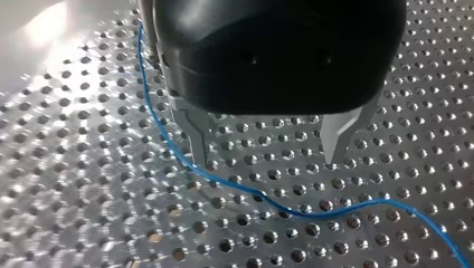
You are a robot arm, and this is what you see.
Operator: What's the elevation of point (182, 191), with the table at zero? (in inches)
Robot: 0.0 inches
